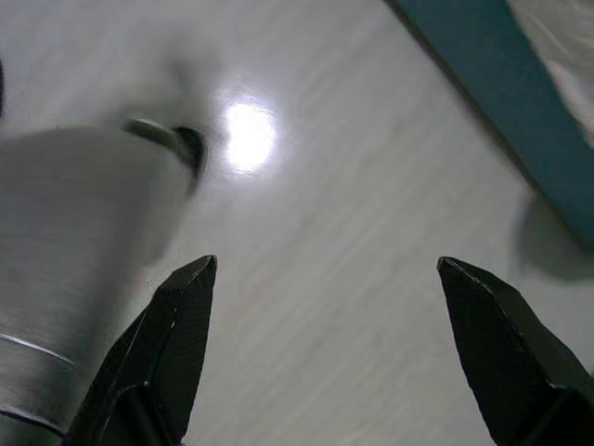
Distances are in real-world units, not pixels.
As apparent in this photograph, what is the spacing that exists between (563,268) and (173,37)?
0.910 meters

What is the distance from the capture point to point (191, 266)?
106mm

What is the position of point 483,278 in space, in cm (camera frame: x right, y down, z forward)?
(4.6, 1.5, 9.3)

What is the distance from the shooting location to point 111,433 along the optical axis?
0.062 meters

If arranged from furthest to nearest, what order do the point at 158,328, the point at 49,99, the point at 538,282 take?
the point at 538,282 → the point at 49,99 → the point at 158,328

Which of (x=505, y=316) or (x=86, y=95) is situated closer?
(x=505, y=316)

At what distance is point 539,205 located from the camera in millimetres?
790

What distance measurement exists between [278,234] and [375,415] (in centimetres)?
47.2

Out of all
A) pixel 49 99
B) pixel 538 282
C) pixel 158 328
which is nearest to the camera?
pixel 158 328

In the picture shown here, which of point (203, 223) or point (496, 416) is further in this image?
point (203, 223)

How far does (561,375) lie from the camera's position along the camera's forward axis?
0.065m

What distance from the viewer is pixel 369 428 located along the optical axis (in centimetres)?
79.5

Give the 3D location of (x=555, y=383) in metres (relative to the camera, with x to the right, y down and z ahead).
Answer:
(0.044, 0.028, 0.063)

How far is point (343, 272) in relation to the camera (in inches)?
26.24

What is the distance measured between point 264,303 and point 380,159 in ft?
1.024

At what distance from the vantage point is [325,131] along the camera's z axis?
1.958 feet

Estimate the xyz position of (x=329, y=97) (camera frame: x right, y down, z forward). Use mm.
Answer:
(51, -188, 582)

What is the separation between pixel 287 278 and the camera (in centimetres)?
64.8

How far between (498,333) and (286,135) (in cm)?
52.9

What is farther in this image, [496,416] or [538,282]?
[538,282]

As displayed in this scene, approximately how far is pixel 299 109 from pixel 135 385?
55.2 centimetres

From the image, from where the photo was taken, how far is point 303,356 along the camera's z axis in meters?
0.691

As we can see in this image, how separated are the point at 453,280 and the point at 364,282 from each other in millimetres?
586
